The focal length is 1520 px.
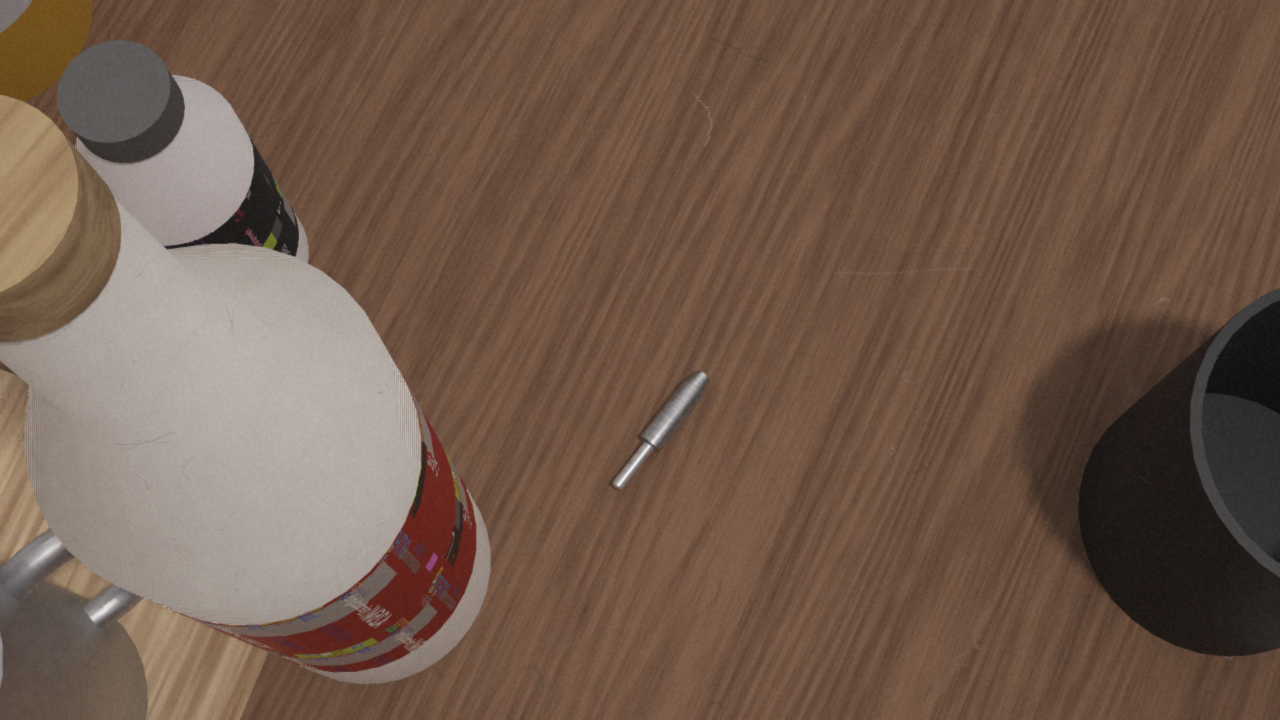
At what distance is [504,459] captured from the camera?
499 millimetres

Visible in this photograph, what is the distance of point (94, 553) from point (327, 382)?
57 mm

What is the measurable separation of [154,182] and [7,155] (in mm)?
223

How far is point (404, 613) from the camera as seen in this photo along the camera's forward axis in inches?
15.52

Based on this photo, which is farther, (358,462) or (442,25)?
(442,25)

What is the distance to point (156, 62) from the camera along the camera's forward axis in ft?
1.328

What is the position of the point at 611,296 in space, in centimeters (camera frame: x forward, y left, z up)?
(51.5, 1.0, 2.2)

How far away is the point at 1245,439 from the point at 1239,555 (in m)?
0.121

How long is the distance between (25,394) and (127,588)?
23.3 centimetres

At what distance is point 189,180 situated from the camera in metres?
0.424

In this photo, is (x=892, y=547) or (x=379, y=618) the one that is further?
(x=892, y=547)

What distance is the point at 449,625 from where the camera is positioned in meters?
0.452

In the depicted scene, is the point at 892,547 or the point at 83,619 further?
the point at 892,547

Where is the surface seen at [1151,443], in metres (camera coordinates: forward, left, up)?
(0.421, -0.141, -0.023)

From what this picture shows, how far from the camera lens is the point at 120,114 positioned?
40.0 centimetres

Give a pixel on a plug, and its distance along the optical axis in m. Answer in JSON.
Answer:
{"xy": [665, 424], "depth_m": 0.493}

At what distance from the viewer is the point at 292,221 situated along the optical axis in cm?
49.8

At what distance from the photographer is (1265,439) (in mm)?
494
